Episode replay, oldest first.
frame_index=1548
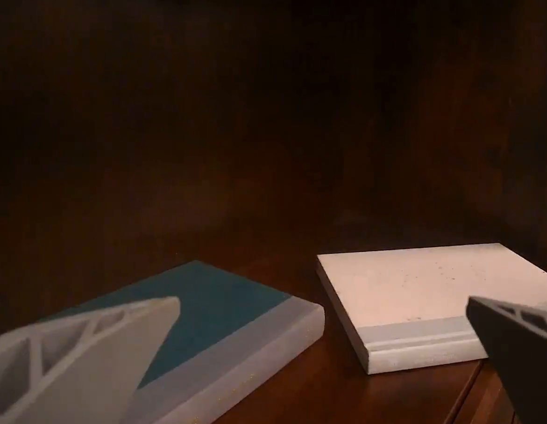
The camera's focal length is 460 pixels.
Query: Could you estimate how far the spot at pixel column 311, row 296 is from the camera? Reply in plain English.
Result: It's about 47.1 centimeters away.
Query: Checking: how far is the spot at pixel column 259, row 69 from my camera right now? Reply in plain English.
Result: Its depth is about 50.9 centimeters.
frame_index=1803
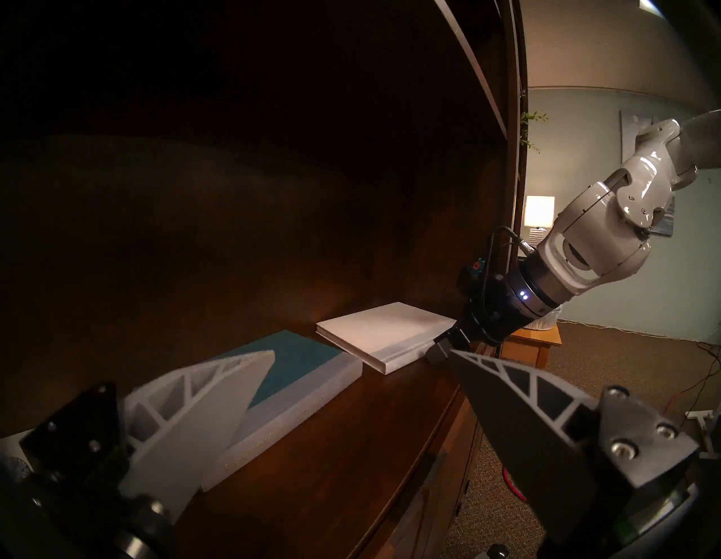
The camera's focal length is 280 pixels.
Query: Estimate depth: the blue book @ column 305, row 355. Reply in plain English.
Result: 38.2 centimeters, roughly.
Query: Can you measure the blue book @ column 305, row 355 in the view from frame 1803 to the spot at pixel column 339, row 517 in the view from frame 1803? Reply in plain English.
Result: That's roughly 21.7 centimeters.
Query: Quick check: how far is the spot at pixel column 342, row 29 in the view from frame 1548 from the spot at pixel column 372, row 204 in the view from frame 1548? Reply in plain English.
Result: Approximately 26.8 centimeters.
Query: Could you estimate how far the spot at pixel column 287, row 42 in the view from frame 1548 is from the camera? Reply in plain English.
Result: It's 53.8 centimeters away.
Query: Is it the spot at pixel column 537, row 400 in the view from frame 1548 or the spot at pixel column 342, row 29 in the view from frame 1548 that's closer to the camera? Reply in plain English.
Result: The spot at pixel column 537, row 400 in the view from frame 1548, I think.
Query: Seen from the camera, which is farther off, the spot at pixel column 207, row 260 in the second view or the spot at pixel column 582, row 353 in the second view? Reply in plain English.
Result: Looks like the spot at pixel column 582, row 353 in the second view.
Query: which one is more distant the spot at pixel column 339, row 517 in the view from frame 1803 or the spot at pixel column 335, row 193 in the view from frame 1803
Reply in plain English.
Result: Looks like the spot at pixel column 335, row 193 in the view from frame 1803.
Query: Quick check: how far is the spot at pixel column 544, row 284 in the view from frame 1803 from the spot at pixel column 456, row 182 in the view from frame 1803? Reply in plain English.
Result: Around 33.4 centimeters, point to point.
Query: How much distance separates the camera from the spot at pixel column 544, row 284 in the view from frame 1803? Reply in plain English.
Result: Estimated at 30.9 centimeters.
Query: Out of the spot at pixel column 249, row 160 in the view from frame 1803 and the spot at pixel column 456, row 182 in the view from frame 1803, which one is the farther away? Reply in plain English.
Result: The spot at pixel column 456, row 182 in the view from frame 1803 is the farther one.
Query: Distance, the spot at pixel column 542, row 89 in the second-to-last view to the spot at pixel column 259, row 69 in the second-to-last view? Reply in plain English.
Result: The distance is about 34.3 centimeters.
